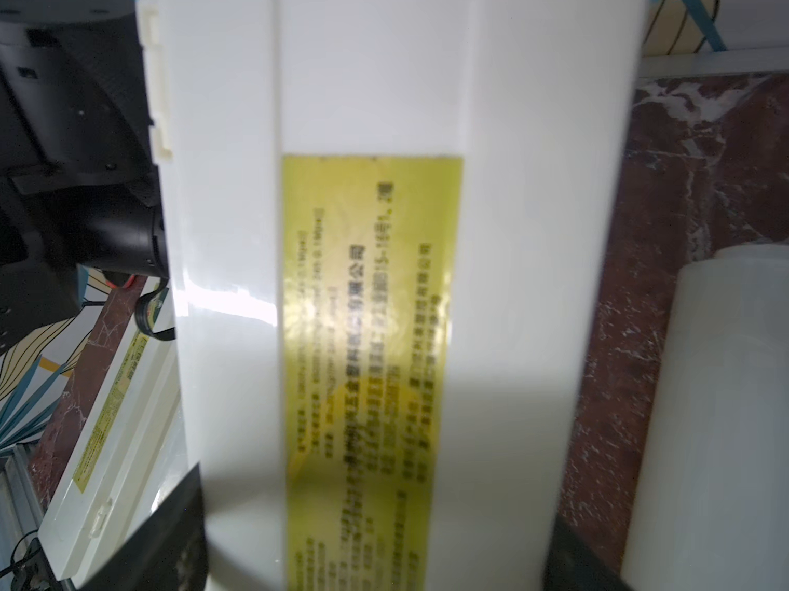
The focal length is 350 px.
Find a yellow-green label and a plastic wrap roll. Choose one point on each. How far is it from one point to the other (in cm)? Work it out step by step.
Yellow-green label: pixel (370, 213), depth ≈ 5.7 cm
Plastic wrap roll: pixel (744, 479), depth ≈ 16.1 cm
Difference in the image plane ≈ 20.4 cm
Depth difference = 16.1 − 5.7 = 10.4 cm
Straight-line distance = √(difference in the image plane² + depth difference²) = √(20.4² + 10.4²) = 22.9 cm
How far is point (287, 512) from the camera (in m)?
0.073
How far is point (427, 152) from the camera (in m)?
0.053
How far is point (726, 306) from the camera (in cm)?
18.3
